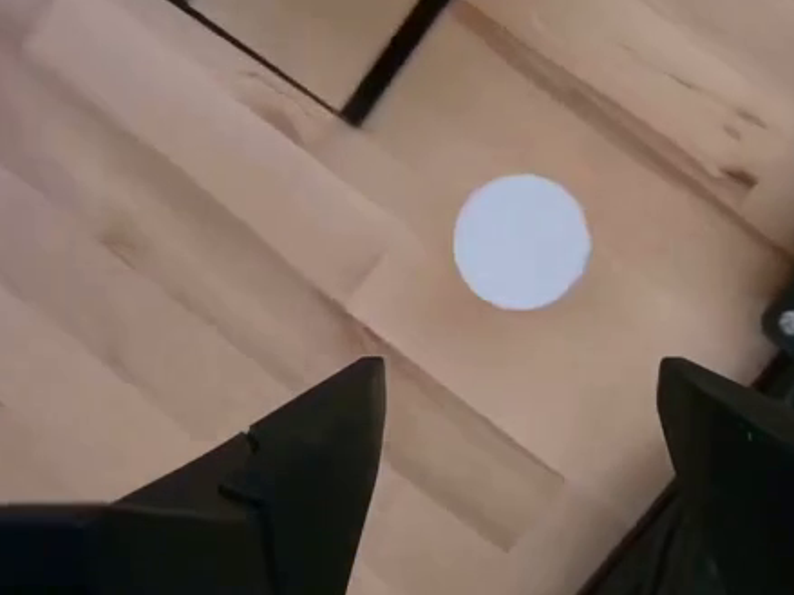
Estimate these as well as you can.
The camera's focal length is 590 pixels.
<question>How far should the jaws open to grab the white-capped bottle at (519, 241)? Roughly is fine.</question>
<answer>about 45 millimetres</answer>
